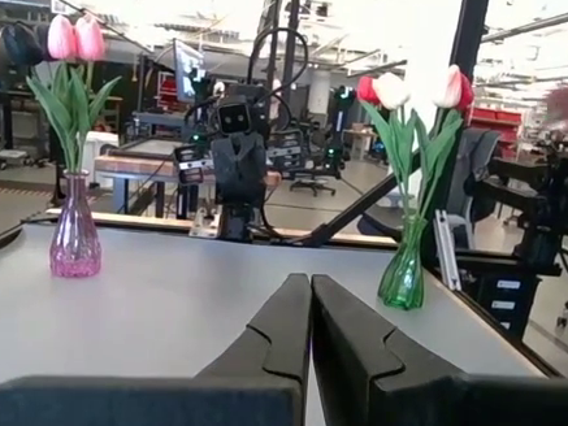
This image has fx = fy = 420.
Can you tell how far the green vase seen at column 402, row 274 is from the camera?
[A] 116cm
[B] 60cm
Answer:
B
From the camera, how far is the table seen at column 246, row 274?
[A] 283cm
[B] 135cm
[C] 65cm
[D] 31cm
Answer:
C
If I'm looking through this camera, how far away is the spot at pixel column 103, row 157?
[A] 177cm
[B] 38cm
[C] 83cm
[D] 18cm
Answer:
A
